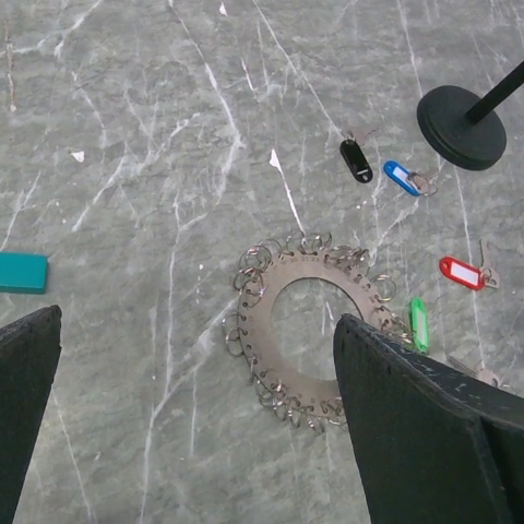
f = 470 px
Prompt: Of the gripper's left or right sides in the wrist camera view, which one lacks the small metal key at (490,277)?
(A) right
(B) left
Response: (B) left

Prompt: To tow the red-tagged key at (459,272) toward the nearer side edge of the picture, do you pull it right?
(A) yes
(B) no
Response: (A) yes

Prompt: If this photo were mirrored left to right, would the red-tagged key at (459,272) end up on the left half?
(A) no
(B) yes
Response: (B) yes

